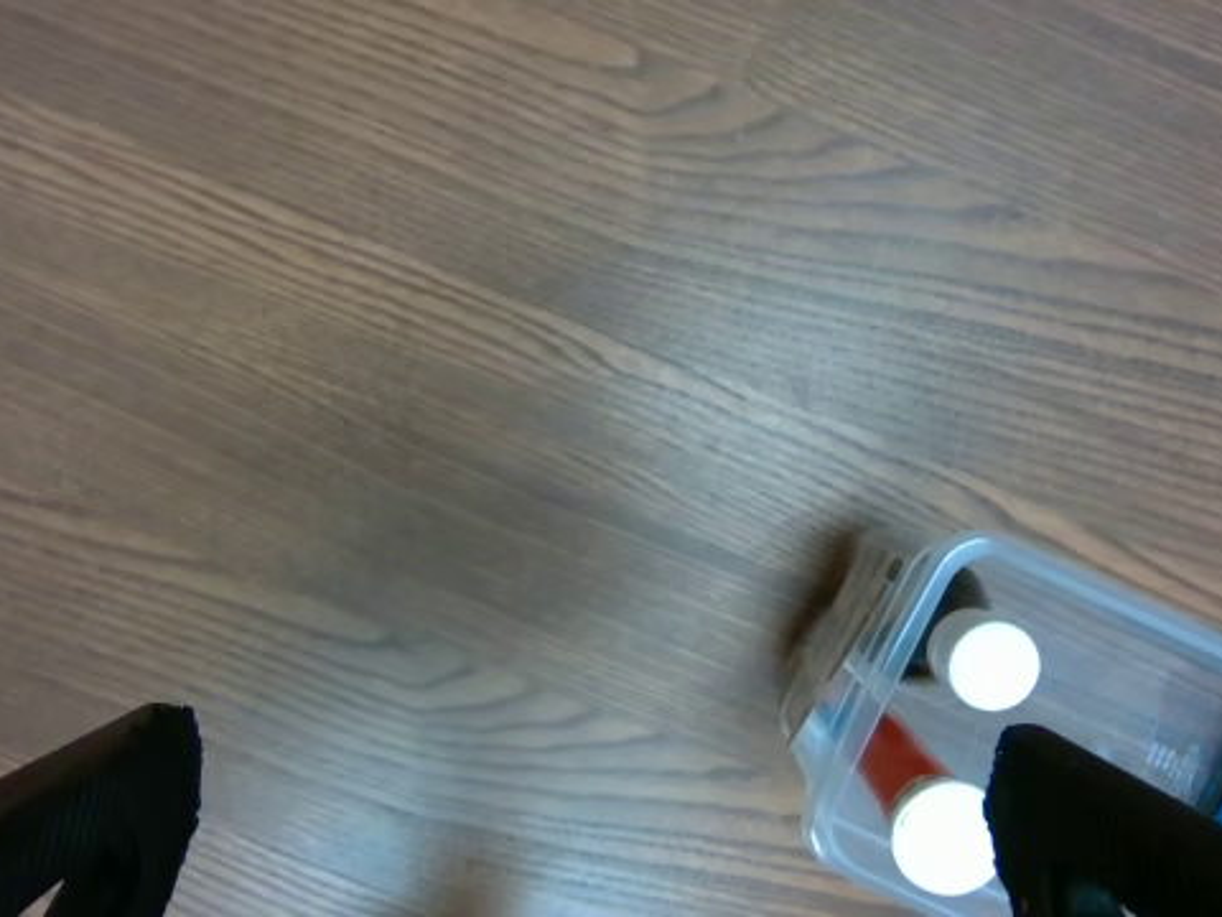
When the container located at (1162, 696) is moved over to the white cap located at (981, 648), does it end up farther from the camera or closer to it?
closer
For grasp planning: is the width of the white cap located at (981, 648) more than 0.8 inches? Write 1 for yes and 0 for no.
1
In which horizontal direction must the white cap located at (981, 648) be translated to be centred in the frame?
left
